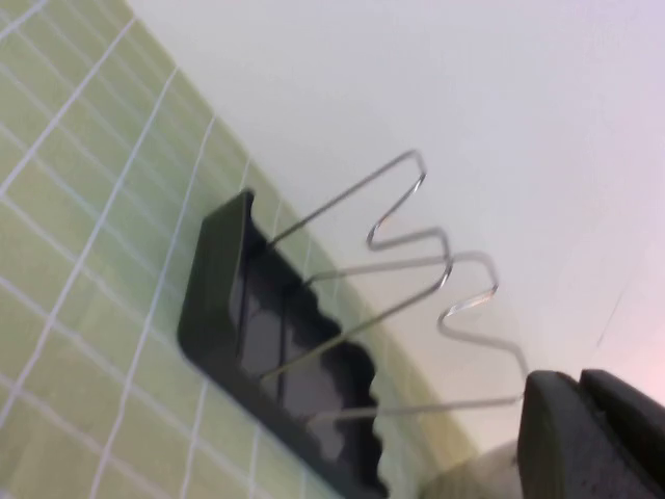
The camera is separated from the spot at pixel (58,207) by 12.7 inches.
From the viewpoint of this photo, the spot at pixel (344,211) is 24.4 inches away.
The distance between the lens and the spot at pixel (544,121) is 22.0 inches.
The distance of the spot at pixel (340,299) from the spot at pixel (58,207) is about 13.3 inches.
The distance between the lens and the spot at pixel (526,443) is 4.5 inches.
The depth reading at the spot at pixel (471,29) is 20.4 inches.
